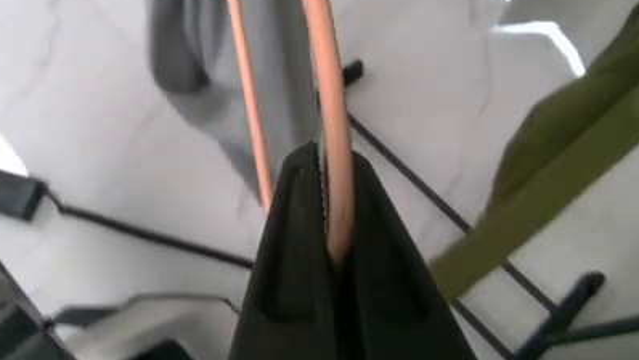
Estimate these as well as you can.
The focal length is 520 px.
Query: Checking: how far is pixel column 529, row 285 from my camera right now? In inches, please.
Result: 45.5
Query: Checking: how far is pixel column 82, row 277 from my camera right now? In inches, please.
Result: 42.6
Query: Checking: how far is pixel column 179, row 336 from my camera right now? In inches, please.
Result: 32.8
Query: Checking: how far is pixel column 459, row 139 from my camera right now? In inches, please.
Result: 50.1
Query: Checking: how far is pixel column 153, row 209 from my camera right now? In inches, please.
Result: 45.7
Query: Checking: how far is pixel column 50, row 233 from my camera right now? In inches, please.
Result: 43.8
